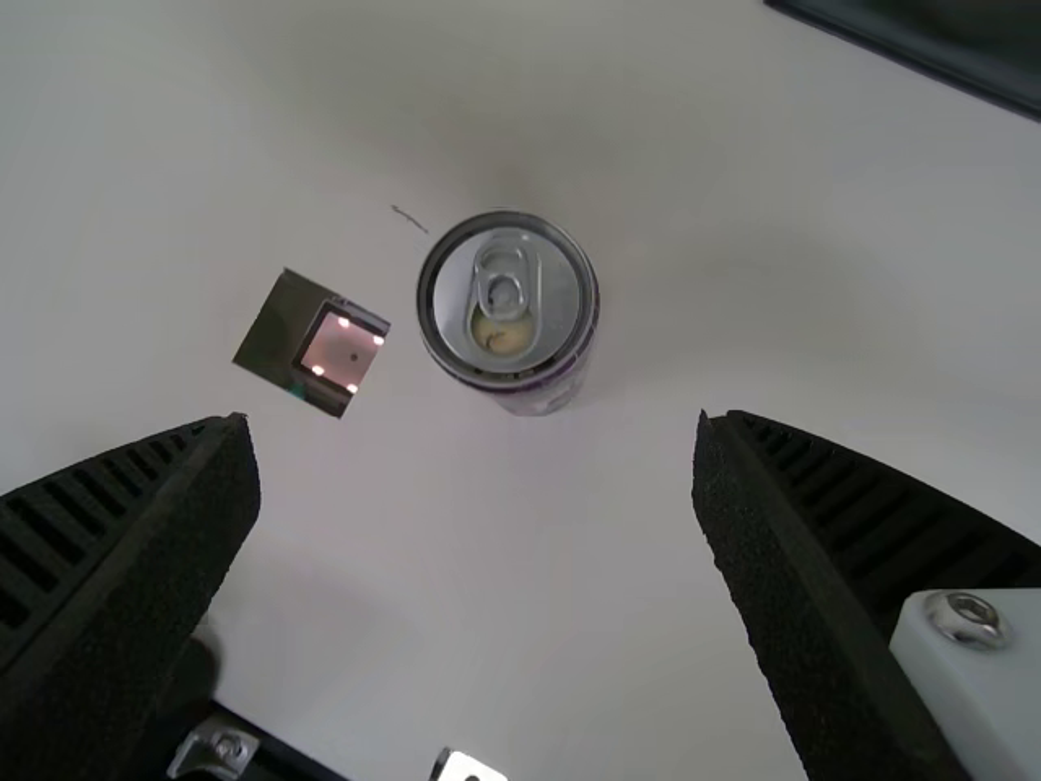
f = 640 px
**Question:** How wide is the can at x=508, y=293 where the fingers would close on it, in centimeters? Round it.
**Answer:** 6 centimeters

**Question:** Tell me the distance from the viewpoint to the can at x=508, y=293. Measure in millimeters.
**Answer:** 199 millimeters

